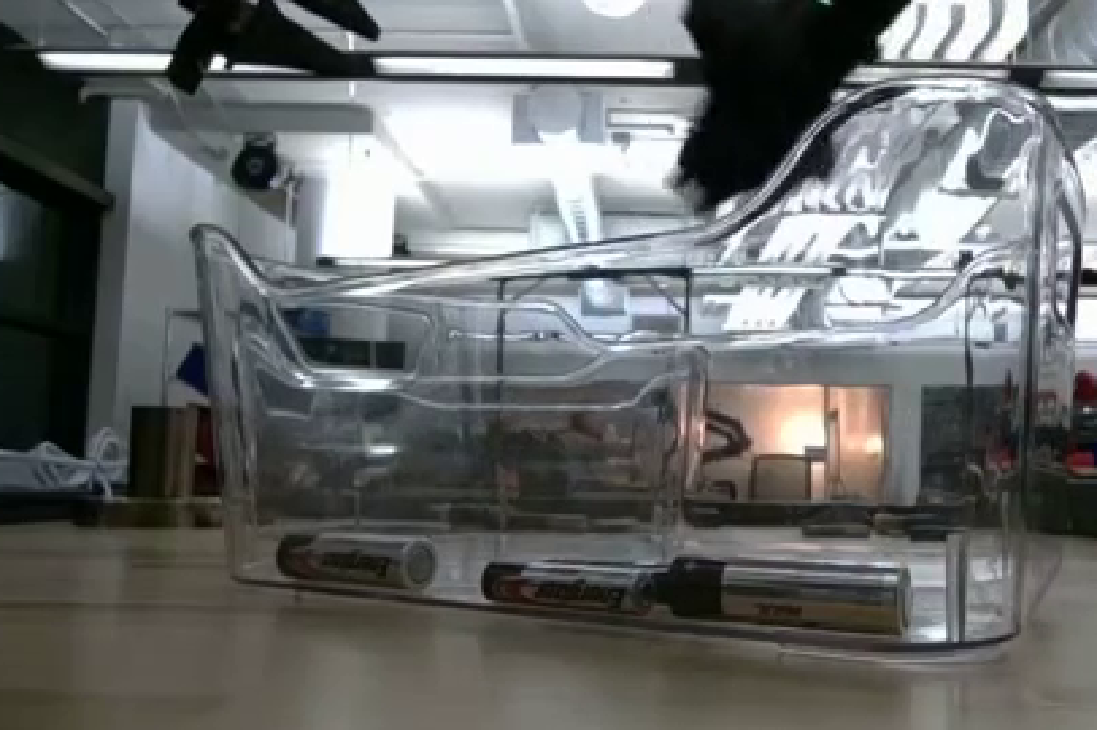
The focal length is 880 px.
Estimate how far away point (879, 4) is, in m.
0.50
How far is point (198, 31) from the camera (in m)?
0.57
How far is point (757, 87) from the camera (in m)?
0.48
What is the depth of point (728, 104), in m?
0.51
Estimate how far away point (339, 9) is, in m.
0.54
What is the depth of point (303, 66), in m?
0.57
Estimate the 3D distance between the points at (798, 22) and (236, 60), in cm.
35.1
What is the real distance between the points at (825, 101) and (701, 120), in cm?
7.7
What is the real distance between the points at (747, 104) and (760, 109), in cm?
1.6
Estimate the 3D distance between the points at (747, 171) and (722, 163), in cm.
5.2
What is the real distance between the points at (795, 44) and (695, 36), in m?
0.13
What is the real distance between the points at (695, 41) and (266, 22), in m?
0.28
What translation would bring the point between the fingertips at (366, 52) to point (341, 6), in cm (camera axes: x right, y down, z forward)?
-0.3, -1.4, -3.7
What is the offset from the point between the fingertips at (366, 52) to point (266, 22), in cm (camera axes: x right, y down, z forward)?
-5.9, -1.3, -1.6
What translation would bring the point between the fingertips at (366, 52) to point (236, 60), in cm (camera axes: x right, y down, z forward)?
-7.5, 1.4, -2.3
